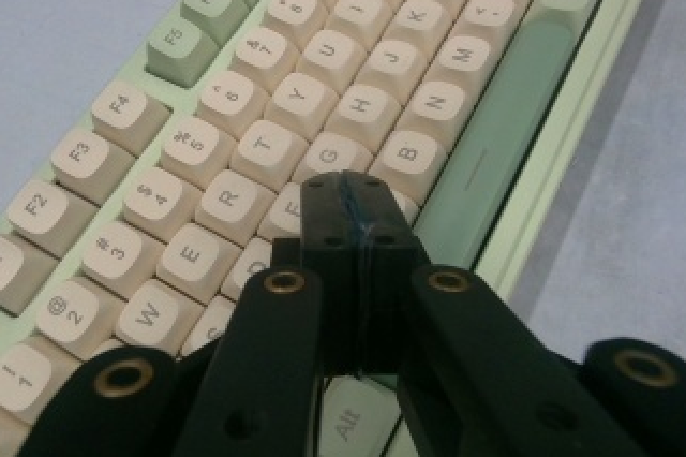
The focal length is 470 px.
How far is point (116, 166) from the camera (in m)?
0.137
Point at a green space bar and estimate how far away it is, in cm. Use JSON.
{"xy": [455, 219], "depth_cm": 11.8}
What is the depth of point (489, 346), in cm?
6.3
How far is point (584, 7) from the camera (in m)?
0.138
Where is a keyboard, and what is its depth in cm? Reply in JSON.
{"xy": [423, 86], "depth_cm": 13.4}
